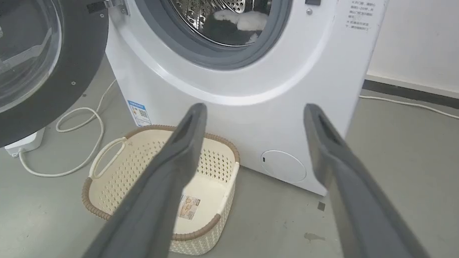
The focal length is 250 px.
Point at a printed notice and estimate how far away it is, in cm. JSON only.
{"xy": [361, 4], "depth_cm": 32.0}
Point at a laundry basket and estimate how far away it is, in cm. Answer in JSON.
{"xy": [208, 191], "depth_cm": 63.4}
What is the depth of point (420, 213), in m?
0.577
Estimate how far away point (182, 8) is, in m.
0.602
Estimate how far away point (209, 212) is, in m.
0.592
